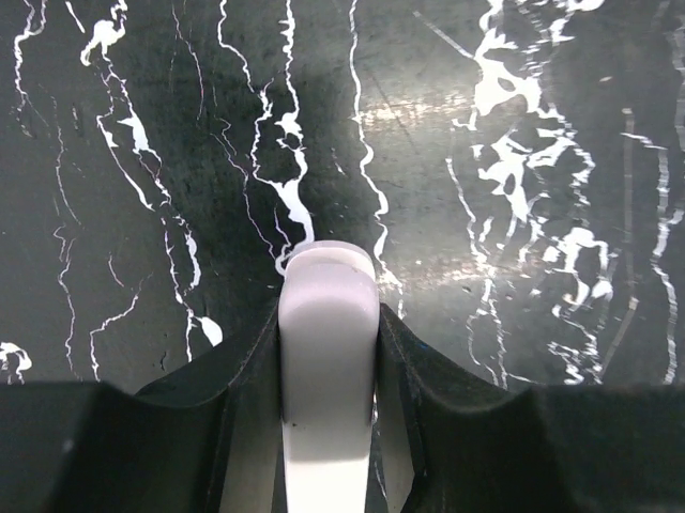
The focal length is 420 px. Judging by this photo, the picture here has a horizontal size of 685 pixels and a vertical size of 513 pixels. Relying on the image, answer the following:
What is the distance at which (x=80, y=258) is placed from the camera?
0.640ft

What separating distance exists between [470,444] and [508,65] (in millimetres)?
172

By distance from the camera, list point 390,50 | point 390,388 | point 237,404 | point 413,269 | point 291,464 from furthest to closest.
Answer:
point 413,269 → point 390,50 → point 291,464 → point 390,388 → point 237,404

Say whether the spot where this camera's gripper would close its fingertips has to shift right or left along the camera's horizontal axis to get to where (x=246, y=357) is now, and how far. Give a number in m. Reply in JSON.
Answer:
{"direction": "left", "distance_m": 0.017}

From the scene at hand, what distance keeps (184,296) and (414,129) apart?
0.132 metres

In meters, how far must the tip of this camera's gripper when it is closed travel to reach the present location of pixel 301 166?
0.071

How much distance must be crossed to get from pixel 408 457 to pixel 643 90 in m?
0.192

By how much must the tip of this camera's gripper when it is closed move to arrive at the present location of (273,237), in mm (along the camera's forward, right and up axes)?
(46, -27, 28)

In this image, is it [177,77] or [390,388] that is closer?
[390,388]

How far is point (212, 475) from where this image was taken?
0.064m

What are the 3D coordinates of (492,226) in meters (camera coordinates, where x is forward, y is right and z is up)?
(0.196, 0.074, 0.016)

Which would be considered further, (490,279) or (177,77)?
(490,279)

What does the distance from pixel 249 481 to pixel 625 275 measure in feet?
0.673

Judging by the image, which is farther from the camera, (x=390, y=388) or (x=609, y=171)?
(x=609, y=171)

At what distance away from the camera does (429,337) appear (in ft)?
0.698

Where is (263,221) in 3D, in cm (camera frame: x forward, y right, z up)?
(19.2, -3.2, 1.7)

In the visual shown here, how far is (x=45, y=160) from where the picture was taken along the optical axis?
0.182 m

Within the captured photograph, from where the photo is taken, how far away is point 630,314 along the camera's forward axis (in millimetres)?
212

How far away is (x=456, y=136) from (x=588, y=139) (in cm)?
6.0

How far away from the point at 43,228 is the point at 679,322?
0.316 metres

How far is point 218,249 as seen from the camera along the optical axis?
19.6cm

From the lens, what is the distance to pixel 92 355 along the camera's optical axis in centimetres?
21.1

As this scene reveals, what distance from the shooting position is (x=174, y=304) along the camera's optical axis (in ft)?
0.667

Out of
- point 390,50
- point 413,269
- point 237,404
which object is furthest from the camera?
point 413,269

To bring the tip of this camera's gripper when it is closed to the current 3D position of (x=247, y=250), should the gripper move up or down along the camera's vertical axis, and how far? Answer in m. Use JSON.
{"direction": "up", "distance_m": 0.023}

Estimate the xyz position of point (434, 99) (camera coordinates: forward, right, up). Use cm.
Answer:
(17.9, 4.2, 6.9)

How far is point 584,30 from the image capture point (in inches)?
6.77
